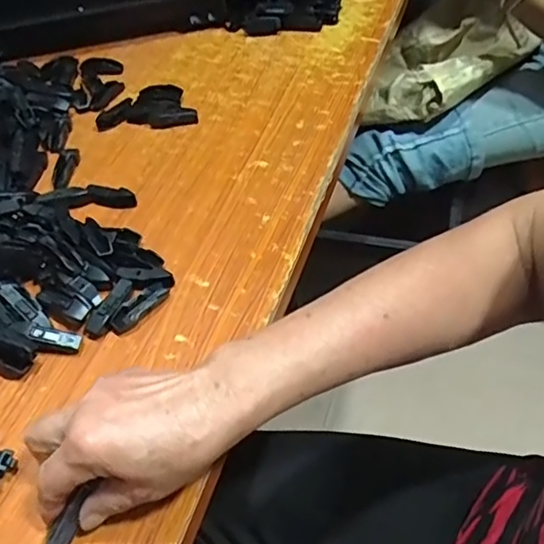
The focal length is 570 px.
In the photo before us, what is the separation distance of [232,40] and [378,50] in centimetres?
18.7

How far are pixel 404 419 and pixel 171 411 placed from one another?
0.536m

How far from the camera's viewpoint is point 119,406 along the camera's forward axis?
322 millimetres

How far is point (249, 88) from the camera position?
661 mm

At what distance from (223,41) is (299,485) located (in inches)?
21.29

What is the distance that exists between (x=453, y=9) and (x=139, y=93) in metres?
0.689

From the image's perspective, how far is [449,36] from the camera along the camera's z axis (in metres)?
1.010

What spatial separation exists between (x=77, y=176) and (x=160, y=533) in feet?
1.204

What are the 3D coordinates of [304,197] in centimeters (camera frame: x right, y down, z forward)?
(3.1, -7.1, 54.5)

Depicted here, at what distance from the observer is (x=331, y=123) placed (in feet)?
2.000

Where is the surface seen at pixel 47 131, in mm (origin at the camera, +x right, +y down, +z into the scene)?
(-242, -152, 616)

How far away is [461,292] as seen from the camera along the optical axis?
34.3 cm

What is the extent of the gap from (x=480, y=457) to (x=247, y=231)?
0.283 m

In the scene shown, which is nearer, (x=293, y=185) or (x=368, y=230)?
(x=293, y=185)

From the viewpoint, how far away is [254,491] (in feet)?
1.601

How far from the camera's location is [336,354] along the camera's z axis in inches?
13.15

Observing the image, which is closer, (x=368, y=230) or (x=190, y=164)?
(x=190, y=164)

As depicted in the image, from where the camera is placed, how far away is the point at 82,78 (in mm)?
682

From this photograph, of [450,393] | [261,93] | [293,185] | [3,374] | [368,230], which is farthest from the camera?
[368,230]

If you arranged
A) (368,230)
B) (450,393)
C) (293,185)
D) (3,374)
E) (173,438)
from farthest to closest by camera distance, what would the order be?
(368,230), (450,393), (293,185), (3,374), (173,438)

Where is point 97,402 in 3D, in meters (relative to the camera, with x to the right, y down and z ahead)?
(-0.100, 0.074, 0.326)

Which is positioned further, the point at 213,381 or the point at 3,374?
the point at 3,374

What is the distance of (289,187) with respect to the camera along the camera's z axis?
0.554 meters
